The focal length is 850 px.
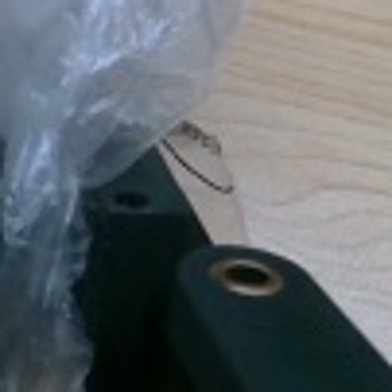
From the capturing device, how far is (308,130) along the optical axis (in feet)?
0.731

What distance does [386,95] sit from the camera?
8.97 inches

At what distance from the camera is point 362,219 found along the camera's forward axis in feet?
0.693

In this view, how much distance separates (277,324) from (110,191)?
23 millimetres

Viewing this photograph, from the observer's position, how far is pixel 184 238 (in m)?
0.085

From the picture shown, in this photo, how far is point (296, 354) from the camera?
69mm

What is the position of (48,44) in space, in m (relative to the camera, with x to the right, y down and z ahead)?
(-0.016, -0.017, 0.092)

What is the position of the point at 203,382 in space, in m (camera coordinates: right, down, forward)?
(0.000, 0.015, 0.072)

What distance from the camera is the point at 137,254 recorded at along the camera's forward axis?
8.3 centimetres

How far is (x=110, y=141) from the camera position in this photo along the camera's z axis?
3.60 inches

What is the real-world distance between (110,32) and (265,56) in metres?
0.145

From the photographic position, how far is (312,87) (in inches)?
9.02

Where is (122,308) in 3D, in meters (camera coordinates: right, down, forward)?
(-0.007, 0.011, 0.084)

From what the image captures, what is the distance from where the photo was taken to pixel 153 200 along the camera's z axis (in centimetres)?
8.6
